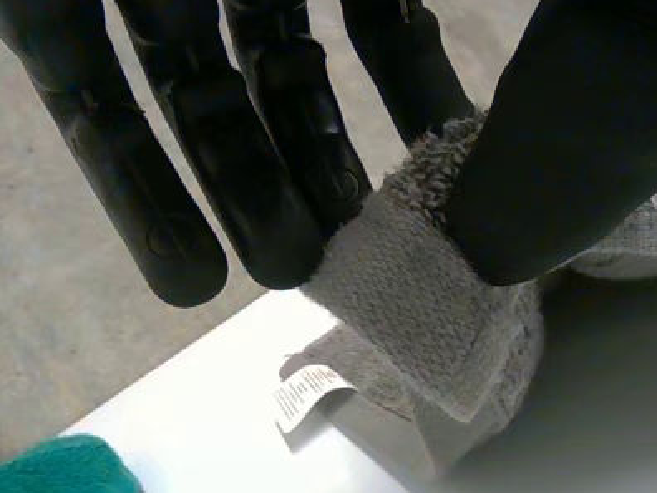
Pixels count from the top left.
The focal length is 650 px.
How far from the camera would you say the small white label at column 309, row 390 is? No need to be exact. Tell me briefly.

Approximately 37 centimeters.

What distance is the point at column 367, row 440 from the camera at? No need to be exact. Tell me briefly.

Looks like 30 centimeters.

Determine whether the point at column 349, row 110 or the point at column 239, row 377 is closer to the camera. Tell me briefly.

Should be the point at column 239, row 377.

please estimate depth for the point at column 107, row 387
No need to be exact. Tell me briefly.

61 centimeters.

